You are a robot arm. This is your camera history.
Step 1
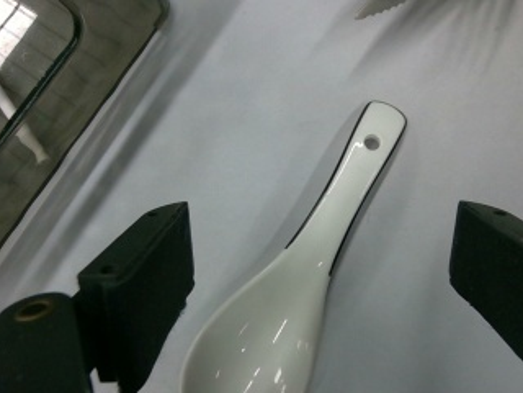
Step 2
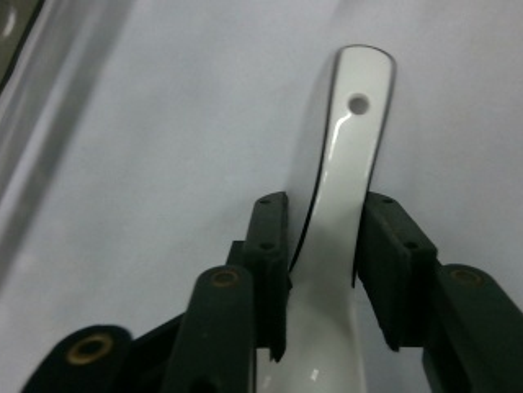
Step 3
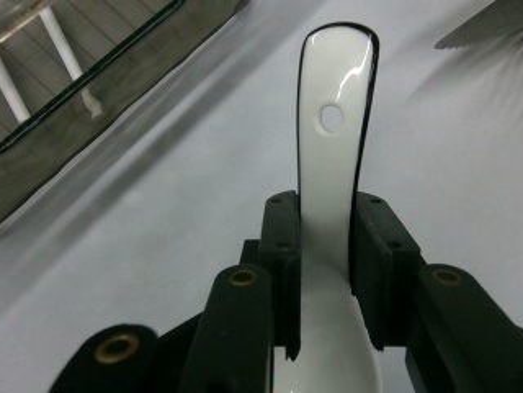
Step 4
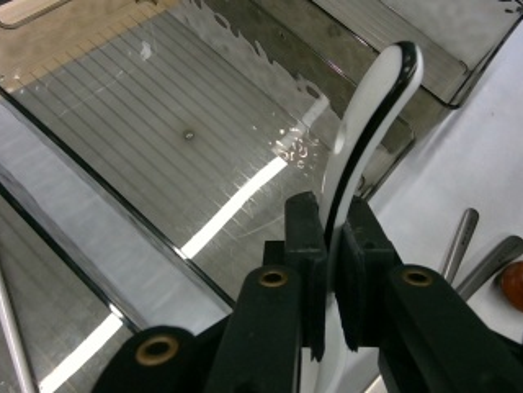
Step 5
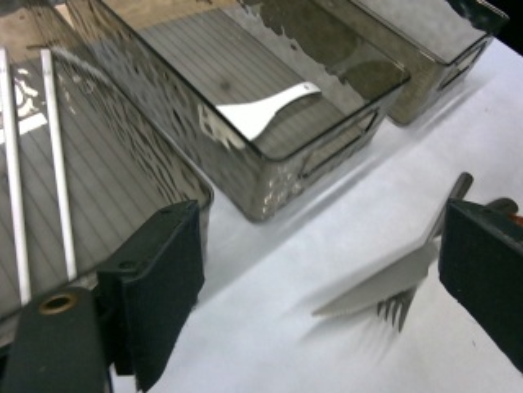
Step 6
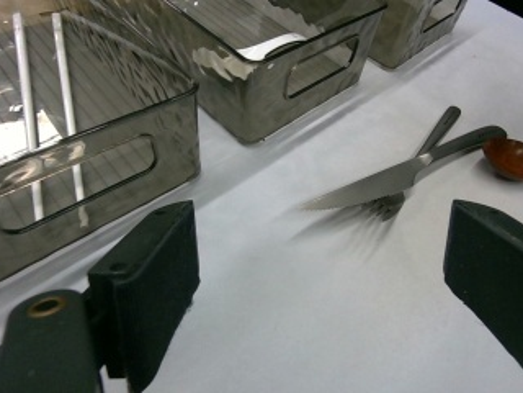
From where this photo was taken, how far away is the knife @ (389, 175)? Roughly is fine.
About 10in.
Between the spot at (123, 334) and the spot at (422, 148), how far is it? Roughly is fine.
About 11in.
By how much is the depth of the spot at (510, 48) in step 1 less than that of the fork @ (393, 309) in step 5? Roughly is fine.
4in.
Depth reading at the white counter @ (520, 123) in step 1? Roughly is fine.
About 5in.
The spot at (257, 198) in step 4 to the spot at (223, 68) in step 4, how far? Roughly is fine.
About 5in.
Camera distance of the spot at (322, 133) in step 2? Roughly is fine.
About 4in.
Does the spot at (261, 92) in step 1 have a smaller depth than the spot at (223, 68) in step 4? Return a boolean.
True
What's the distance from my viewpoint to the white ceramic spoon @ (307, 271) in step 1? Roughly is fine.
About 5in.
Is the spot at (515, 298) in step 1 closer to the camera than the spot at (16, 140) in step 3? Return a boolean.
True
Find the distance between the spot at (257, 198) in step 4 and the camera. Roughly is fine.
About 11in.
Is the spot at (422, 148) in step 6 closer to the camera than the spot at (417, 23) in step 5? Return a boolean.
True
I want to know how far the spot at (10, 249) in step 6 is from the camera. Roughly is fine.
About 8in.
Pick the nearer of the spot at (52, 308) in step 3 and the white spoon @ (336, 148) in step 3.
The white spoon @ (336, 148) in step 3.
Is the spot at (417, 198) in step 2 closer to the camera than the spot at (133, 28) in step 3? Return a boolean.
True
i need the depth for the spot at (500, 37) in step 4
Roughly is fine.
About 11in.
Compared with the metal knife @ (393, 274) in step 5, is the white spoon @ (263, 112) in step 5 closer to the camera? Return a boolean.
False
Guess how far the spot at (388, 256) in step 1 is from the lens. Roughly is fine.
About 5in.
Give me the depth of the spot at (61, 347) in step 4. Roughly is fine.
About 9in.
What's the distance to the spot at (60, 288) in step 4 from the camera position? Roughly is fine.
About 9in.
